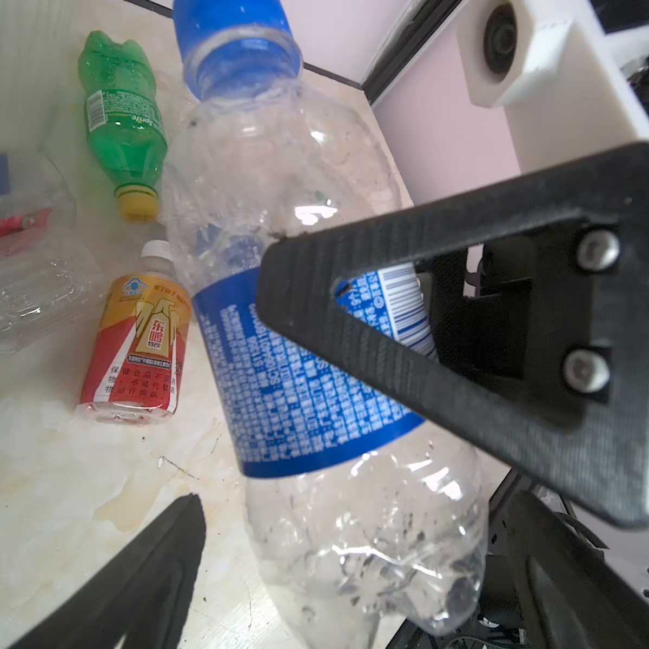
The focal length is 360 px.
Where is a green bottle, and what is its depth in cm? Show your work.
Position in the image: (121, 129)
Edges: (106, 35), (141, 221)
Size in the image = √((141 - 106)² + (221 - 35)²) = 189 px
Physical size ≈ 16.1 cm
Depth = focal length × physical size / size in the image = 360 × 16.1 / 189 = 30.7 cm
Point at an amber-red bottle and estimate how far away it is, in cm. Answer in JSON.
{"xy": [137, 343], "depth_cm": 24.3}
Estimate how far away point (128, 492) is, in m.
0.259
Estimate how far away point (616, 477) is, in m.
0.060
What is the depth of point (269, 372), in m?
0.077
